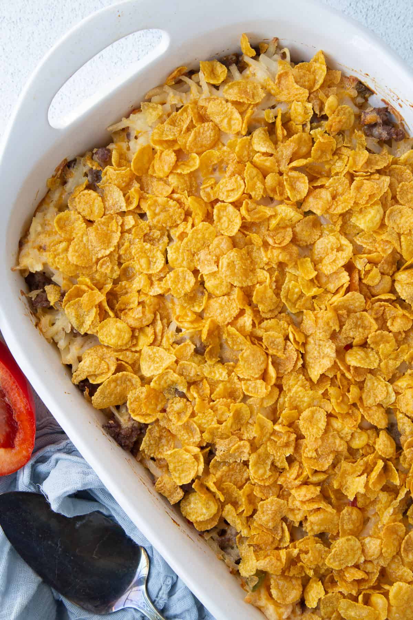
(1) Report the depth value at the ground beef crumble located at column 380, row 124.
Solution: 46.5 cm
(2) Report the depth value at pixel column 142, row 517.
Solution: 43.5 cm
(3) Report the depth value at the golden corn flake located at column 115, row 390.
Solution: 45.2 cm
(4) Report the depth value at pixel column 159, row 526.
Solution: 44.0 cm
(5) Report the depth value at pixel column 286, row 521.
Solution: 45.2 cm
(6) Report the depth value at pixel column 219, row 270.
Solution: 44.8 cm
